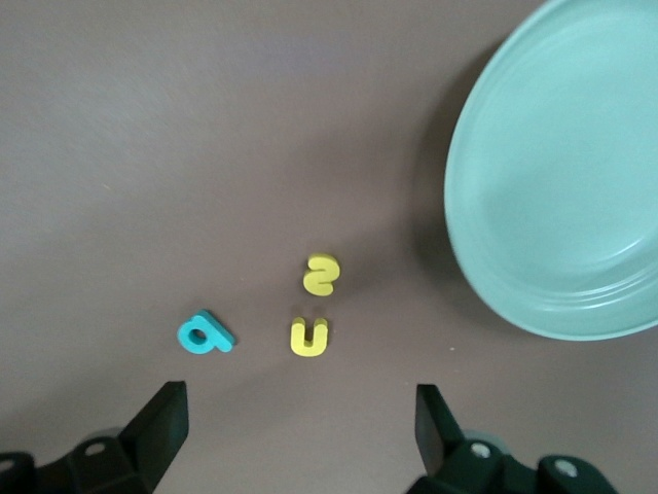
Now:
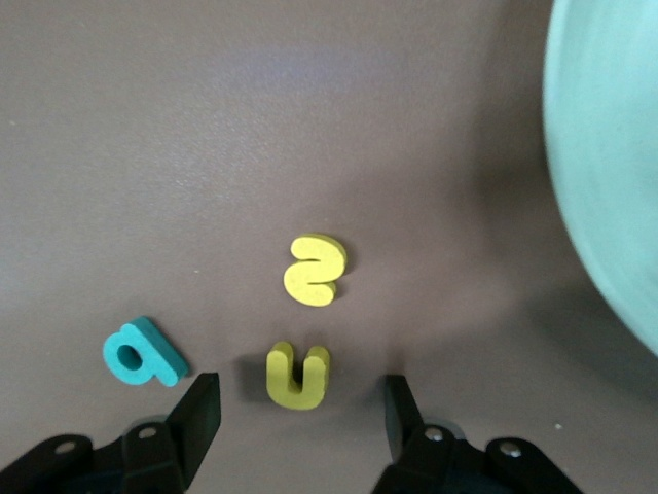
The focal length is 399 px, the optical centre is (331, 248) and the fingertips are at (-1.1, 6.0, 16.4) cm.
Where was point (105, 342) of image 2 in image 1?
[180, 328]
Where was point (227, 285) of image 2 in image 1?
[263, 286]
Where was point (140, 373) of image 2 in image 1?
[205, 345]
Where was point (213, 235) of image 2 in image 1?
[253, 256]
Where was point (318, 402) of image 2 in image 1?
[322, 351]
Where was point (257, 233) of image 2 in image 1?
[282, 253]
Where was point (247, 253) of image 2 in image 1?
[276, 266]
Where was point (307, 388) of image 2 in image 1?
[316, 343]
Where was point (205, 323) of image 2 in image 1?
[248, 311]
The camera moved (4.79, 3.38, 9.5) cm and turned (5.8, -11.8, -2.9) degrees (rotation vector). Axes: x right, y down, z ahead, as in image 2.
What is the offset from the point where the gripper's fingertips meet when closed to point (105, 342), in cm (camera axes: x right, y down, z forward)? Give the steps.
Same point in image 1: (180, 328)
Lens distortion: small
With the camera's turn undone = (180, 328) rotated by (-5.8, 11.8, 2.9) degrees = (261, 360)
Parallax in x = 261 - 105 = 156 px
Pixels from centre = 261 - 331 = -70 px
Depth = (focal length * move right - pixels from centre * move ahead) / parallax = (399 * 4.79 - (-70) * 9.5) / 156 = (1911.21 - (-665)) / 156 = 2576.21 / 156 = 16.5 cm
Right of the camera: about -9.5 cm
Down from the camera: about 3.9 cm
Offset = (right, down, depth) - fingertips = (-9.5, 3.9, 16.5) - (-1.1, 6.0, 16.4) = (-8.4, -2.1, 0.1) cm
If I closed now, would that point be between the fingertips? no
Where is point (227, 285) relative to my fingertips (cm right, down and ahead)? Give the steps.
Same point in image 1: (263, 286)
Lens distortion: small
With the camera's turn undone = (263, 286) rotated by (-5.8, 11.8, 2.9) degrees = (343, 325)
Parallax in x = 343 - 227 = 116 px
Pixels from centre = 343 - 331 = 12 px
Depth = (focal length * move right - pixels from centre * move ahead) / parallax = (399 * 4.79 - 12 * 9.5) / 116 = (1911.21 - 114) / 116 = 1797.21 / 116 = 15.5 cm
Right of the camera = (x - centre x) * depth / focal length = (227 - 331) * 15.5 / 399 = -4.0 cm
Down from the camera = (y - centre y) * depth / focal length = (285 - 248) * 15.5 / 399 = 1.4 cm
Offset = (right, down, depth) - fingertips = (-4.0, 1.4, 15.5) - (-1.1, 6.0, 16.4) = (-2.9, -4.6, -0.9) cm
If I closed now, would that point be between the fingertips? no
